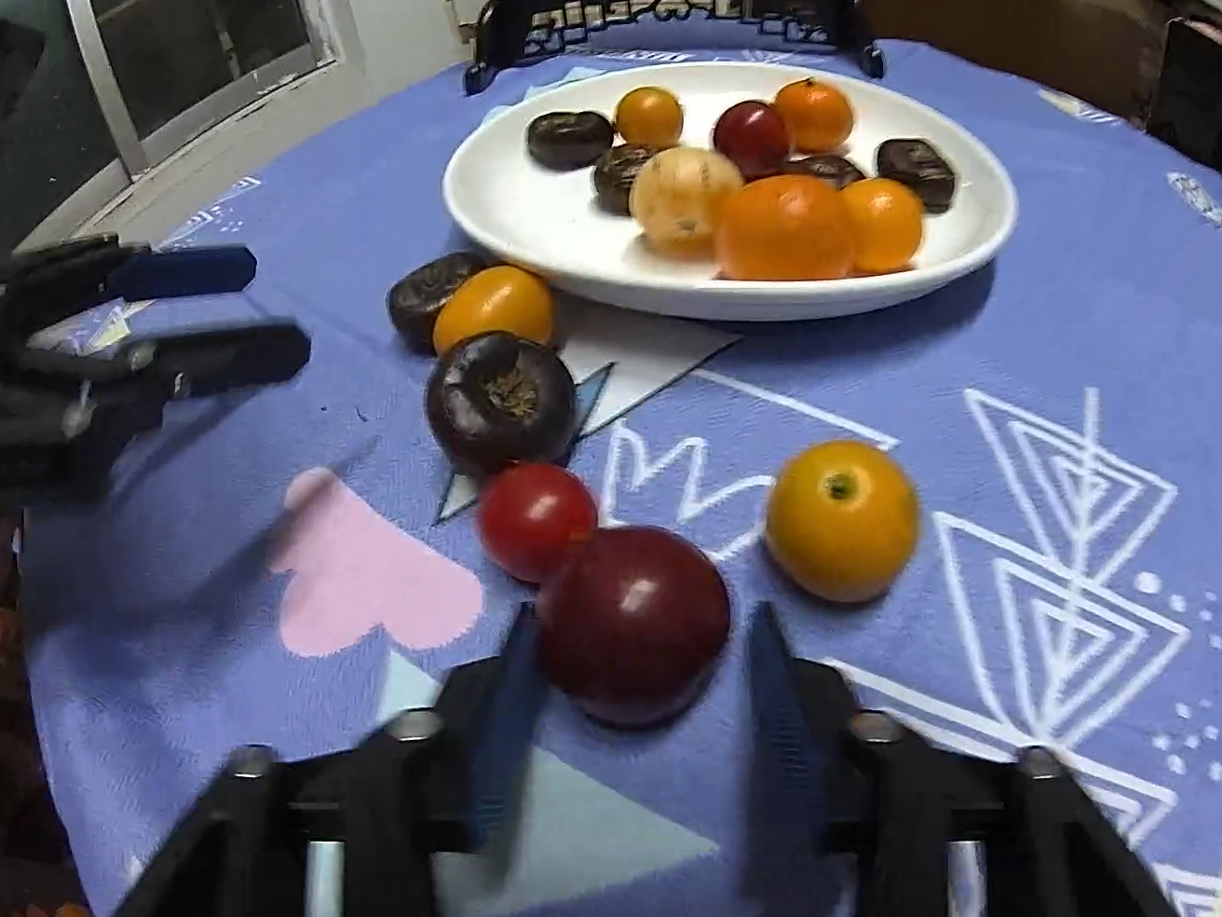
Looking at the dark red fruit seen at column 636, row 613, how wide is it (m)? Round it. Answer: The dark red fruit seen at column 636, row 613: about 0.04 m.
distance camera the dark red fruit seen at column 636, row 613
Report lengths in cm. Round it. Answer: I'd say 10 cm.
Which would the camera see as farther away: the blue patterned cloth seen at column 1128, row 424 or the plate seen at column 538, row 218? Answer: The plate is farther.
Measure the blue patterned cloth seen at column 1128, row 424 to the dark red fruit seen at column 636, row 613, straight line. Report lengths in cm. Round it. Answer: Somewhere around 18 cm.
